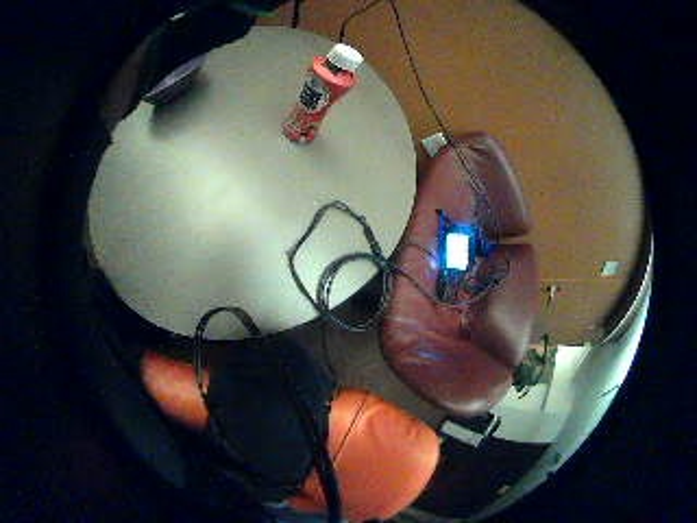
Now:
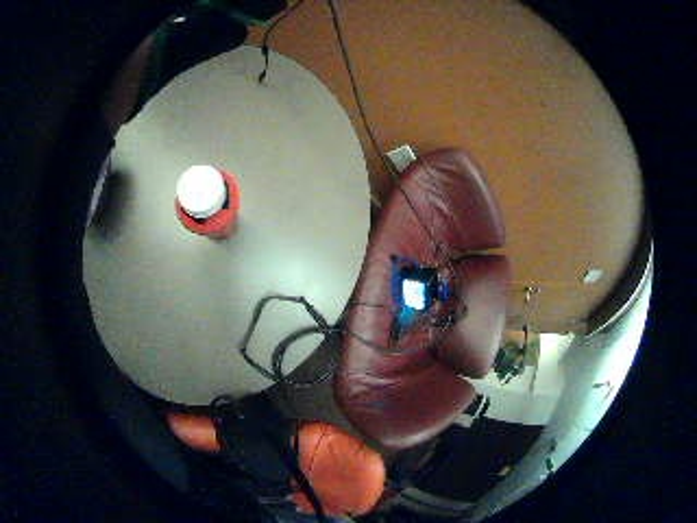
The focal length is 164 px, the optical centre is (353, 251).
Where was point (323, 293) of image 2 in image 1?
[377, 223]
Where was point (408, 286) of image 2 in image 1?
[452, 239]
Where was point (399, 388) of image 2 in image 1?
[448, 347]
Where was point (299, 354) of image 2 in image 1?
[349, 282]
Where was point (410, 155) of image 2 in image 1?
[443, 142]
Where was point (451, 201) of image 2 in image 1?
[484, 180]
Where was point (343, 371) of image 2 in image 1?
[392, 315]
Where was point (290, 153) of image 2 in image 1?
[358, 108]
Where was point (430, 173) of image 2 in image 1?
[465, 151]
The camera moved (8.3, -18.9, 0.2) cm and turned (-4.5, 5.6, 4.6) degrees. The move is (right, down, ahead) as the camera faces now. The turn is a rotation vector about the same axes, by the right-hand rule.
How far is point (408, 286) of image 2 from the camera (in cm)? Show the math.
In image 1: (452, 239)
Lens distortion: too large to triangulate
Estimated depth ≈ 46.1 cm
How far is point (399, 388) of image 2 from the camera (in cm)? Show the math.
In image 1: (448, 347)
Lens distortion: too large to triangulate
Estimated depth ≈ 35.0 cm
